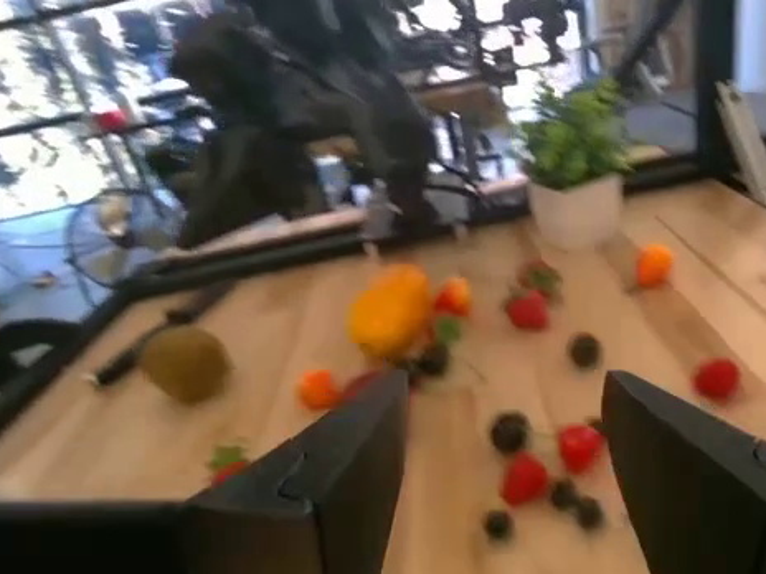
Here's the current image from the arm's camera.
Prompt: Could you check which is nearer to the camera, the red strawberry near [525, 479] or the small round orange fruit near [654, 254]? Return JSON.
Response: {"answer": "red strawberry"}

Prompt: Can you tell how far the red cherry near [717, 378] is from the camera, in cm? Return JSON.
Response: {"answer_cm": 31.4}

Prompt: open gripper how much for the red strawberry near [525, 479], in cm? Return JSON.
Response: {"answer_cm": 2.2}

